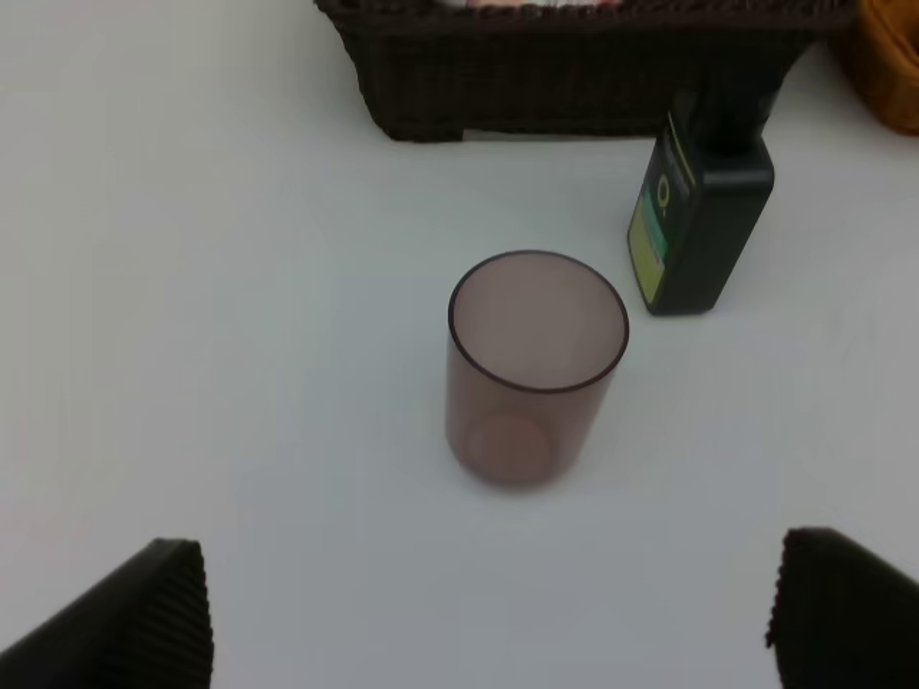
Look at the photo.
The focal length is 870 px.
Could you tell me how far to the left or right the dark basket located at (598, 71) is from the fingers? Right: 7.4 cm.
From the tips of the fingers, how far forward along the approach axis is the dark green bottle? Approx. 28.3 cm.
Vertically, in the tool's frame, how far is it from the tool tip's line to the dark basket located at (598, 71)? Up: 2.5 cm.
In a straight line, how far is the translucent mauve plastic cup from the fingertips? Approx. 25.8 cm.
